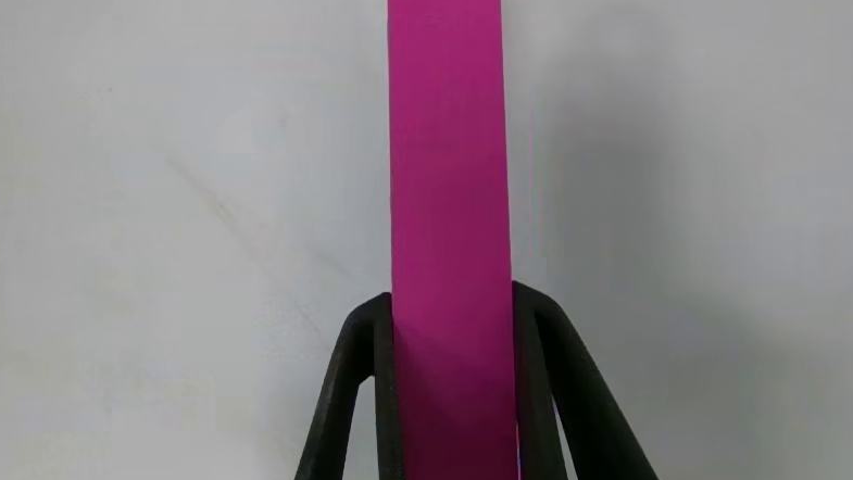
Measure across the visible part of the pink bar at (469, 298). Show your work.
Actual size ≈ 2.0 cm
Edge pixels: (391, 302), (513, 297)
Size in pixels = √((513 - 391)² + (302 - 297)²) = 122 px
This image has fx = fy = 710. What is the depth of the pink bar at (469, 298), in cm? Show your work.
Distance from the camera = focal length × actual size / size in pixels = 710 × 2.0 / 122 = 11.6 cm
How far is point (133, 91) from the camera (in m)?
0.181
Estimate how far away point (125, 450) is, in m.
0.166
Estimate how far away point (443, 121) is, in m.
0.114
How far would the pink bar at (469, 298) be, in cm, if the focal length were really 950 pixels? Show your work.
Distance from the camera = focal length × actual size / size in pixels = 950 × 2.0 / 122 = 15.6 cm
